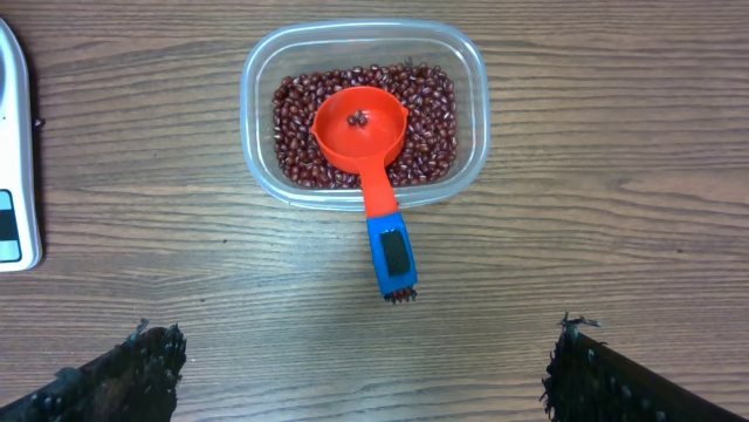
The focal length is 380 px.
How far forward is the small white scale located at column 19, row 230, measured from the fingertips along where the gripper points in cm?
17.8 centimeters
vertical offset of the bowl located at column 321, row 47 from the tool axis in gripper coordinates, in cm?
6.4 centimeters up
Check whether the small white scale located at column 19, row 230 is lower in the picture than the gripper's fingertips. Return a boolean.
false
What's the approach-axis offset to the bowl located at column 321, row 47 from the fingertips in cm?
20.4 centimeters
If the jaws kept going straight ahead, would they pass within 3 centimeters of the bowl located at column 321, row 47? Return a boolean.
false
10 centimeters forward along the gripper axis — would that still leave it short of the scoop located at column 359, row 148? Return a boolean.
true
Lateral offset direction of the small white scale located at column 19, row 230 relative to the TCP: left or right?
left
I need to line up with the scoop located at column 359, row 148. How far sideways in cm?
1.0 centimeters to the left
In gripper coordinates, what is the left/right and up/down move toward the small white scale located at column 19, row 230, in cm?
26.7 centimeters to the left, 6.1 centimeters down
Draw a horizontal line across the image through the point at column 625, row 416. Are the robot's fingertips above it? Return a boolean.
true
